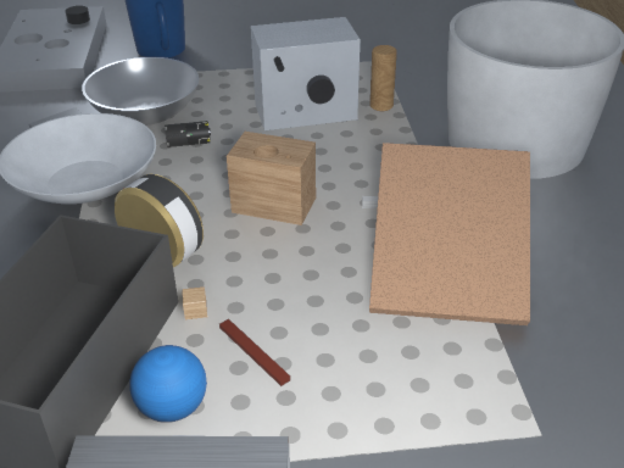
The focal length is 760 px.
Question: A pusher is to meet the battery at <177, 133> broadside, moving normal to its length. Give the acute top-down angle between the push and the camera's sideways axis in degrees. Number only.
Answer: 80

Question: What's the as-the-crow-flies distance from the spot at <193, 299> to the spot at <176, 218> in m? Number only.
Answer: 0.072

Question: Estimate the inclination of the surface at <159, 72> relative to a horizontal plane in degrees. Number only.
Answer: 57

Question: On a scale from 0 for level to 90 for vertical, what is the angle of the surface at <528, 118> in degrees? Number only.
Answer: 85

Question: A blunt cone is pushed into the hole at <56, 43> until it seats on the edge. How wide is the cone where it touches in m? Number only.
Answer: 0.033

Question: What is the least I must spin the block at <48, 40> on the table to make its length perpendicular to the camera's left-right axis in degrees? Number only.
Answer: 5

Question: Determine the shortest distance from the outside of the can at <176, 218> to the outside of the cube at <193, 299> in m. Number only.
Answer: 0.035

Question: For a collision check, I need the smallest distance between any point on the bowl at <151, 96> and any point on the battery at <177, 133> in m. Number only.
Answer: 0.016

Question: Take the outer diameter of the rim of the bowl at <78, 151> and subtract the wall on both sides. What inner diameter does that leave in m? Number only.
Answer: 0.157

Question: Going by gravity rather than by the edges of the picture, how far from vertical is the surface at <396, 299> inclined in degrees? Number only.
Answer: 60

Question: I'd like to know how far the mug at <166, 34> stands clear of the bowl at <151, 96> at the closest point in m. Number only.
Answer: 0.055

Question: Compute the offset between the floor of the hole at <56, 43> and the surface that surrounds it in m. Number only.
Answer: 0.008

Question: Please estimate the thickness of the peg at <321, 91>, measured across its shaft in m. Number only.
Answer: 0.032

